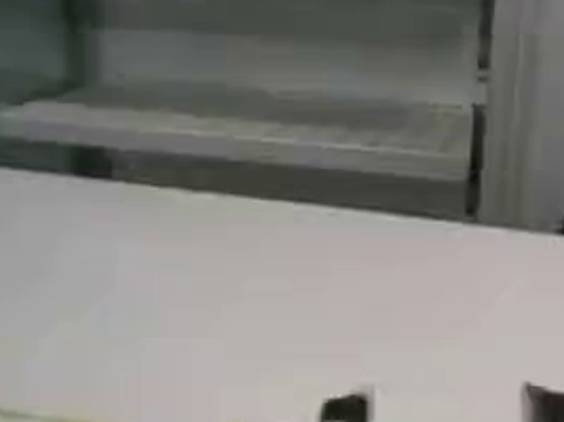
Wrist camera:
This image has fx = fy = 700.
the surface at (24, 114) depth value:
140 cm
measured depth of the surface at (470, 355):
40 cm
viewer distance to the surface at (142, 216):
65 cm
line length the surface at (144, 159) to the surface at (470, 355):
134 cm
